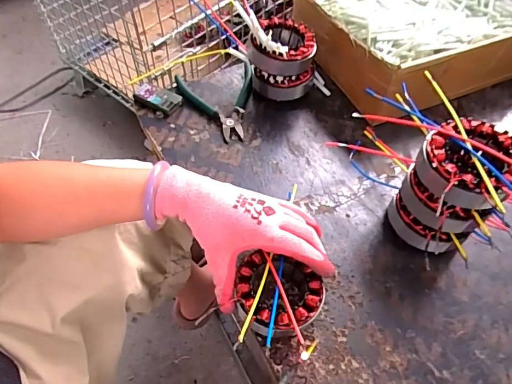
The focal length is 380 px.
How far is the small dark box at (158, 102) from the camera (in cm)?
55.5
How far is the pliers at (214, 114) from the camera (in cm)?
54.6
